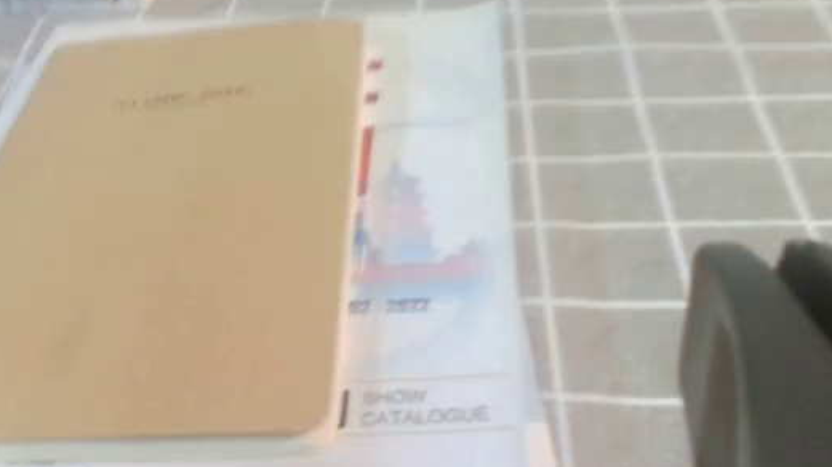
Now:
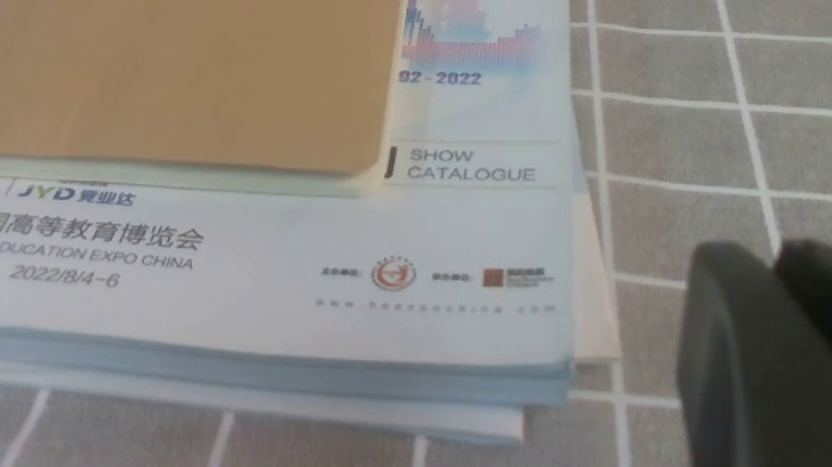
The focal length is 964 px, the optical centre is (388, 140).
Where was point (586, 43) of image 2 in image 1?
[534, 246]
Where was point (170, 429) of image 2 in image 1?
out of view
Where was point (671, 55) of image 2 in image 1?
[618, 251]
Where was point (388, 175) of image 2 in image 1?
[341, 424]
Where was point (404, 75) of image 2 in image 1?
[353, 306]
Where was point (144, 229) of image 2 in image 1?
out of view
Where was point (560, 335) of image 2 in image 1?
out of view
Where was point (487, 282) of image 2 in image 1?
out of view
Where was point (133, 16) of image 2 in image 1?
[81, 266]
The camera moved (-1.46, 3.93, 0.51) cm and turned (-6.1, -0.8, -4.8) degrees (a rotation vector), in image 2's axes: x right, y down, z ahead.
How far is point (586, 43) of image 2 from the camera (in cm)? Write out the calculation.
In image 1: (534, 246)
Lens distortion: small
With the camera's turn undone = (534, 246) rotated by (6.1, 0.8, 4.8) degrees = (542, 156)
Parallax in y = 156 - 43 = 113 px
Pixels from centre = 156 - 140 = 16 px
Depth = (focal length * move down - pixels from centre * move ahead) / parallax = (964 * 3.93 - 16 * 0.51) / 113 = (3788.52 - 8.16) / 113 = 3780.36 / 113 = 33.5 cm
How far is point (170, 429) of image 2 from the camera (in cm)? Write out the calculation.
In image 1: out of view, so can't triangulate
Estimated depth ~ 23.5 cm
